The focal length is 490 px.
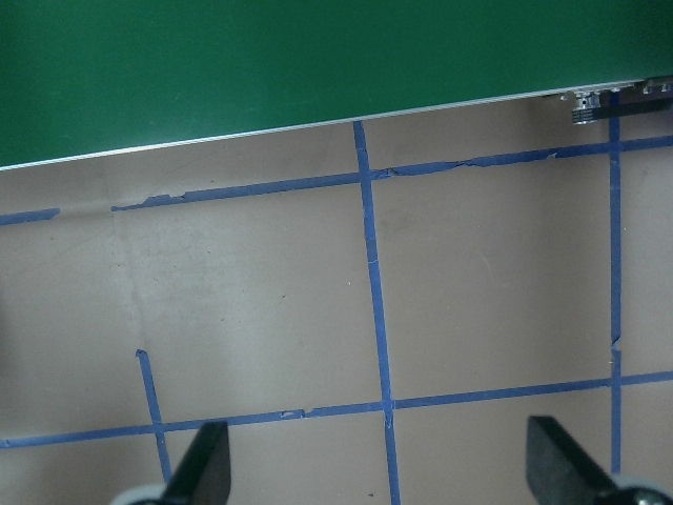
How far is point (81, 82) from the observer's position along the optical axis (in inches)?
15.18

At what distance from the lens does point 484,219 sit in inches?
18.72

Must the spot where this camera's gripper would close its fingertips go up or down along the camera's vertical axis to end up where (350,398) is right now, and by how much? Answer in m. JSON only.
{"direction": "down", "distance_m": 0.095}

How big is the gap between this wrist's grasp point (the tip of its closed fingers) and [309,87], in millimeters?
294

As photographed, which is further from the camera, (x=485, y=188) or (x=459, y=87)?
(x=485, y=188)

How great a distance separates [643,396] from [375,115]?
40.6 cm

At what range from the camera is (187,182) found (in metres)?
0.471

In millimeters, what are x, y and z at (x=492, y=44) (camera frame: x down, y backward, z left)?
(-161, -378, -119)

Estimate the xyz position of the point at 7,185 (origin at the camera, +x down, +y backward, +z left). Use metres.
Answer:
(-0.065, -0.473, 0.322)

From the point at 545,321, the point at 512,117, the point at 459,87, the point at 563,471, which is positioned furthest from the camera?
the point at 545,321

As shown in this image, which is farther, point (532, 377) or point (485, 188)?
point (532, 377)

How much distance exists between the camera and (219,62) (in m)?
0.383

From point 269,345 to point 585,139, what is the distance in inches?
14.43

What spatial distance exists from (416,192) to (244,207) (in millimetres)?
168

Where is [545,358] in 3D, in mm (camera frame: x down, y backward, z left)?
(108, -502, -212)

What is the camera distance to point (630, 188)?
468 mm

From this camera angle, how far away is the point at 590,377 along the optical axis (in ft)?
1.657

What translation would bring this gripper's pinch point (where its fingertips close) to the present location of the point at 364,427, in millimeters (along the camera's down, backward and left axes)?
(128, -358, -15)

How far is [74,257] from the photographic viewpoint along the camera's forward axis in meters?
0.486

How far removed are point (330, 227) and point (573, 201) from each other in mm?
236

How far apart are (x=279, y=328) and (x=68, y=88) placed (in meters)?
0.281

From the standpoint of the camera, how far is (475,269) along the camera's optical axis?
48.5 cm

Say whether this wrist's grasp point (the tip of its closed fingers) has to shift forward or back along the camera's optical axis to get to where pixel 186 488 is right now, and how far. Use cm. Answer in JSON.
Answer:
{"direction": "back", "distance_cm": 4.9}

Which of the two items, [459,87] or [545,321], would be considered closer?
[459,87]

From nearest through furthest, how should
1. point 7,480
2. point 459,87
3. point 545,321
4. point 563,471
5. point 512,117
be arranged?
point 563,471 < point 459,87 < point 512,117 < point 545,321 < point 7,480

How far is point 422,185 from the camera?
0.470 meters

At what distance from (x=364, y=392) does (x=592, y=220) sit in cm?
28.5
